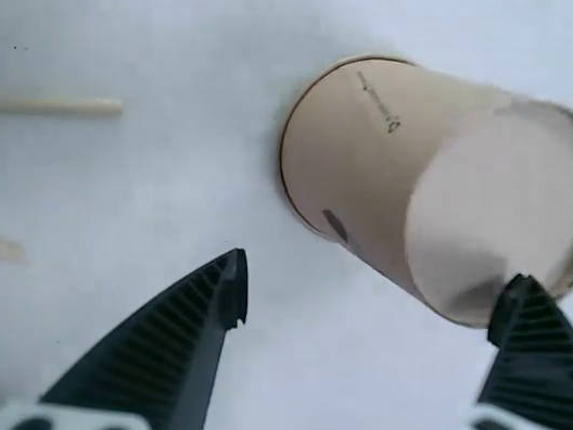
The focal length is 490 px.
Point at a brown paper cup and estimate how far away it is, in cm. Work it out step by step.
Location: (459, 186)
Opposite edges: (413, 295), (474, 84)
Size in the image = sqrt((474 - 413)^2 + (295 - 84)^2) = 220 px
Actual size: about 5.5 cm
Depth = focal length * actual size / size in the image = 490 * 5.5 / 220 = 12.2 cm
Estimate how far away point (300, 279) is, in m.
0.20
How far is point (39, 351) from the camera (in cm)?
19.4
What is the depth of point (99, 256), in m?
0.19
